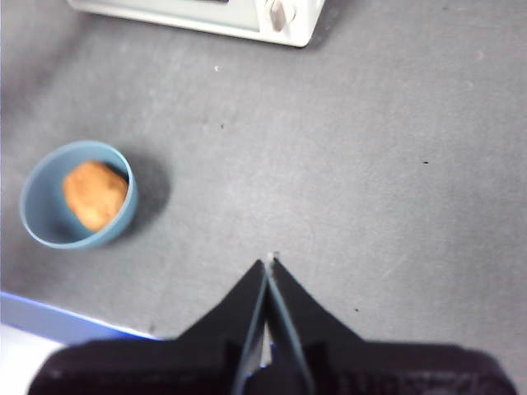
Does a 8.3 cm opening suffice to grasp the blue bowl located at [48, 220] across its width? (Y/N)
N
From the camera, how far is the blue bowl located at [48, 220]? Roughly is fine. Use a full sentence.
The blue bowl located at [48, 220] appears at a camera distance of 41 cm.
